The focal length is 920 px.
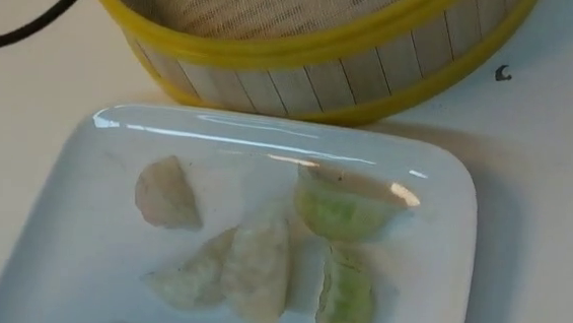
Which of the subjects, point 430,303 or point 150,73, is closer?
point 430,303

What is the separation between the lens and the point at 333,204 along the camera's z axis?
452mm

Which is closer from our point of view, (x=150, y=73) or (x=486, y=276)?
(x=486, y=276)

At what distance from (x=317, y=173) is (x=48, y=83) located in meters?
0.20

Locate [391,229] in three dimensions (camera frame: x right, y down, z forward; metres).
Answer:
(0.051, 0.033, 0.450)

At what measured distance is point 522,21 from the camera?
0.50 m

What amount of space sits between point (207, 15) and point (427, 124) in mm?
140

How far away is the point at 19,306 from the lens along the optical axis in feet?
1.60

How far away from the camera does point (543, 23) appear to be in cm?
49.9

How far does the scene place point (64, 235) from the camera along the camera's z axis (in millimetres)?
504

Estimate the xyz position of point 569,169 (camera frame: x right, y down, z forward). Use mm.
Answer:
(136, 4, 451)

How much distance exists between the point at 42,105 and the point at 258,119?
0.15 m

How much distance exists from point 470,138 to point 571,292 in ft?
0.31

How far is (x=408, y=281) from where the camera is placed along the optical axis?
1.426 feet

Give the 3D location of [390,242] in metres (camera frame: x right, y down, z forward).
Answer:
(0.050, 0.039, 0.446)

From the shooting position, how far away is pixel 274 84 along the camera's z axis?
1.528 feet

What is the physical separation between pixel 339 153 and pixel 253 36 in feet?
0.28

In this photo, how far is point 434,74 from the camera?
0.48m

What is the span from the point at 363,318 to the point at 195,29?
19.4cm

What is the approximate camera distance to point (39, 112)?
0.56 metres
